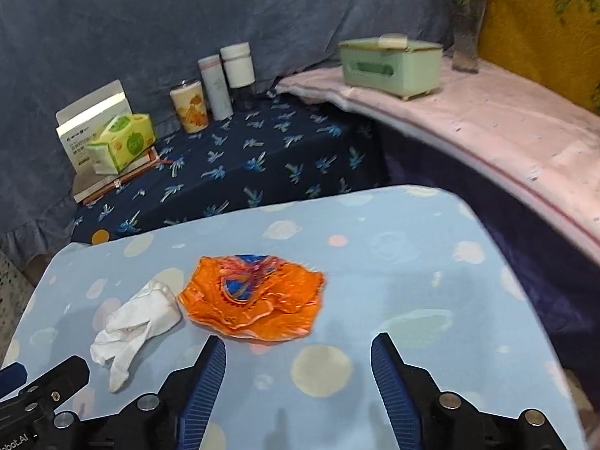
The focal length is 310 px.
(1) how long the orange wrapper is (mm)?
Solution: The maximum extent of the orange wrapper is roughly 128 millimeters.
(2) Could you check which is nearer to the camera, the orange wrapper or the cup at (187, 95)?
Solution: Between the orange wrapper and the cup at (187, 95), the one that comes first in depth is the orange wrapper.
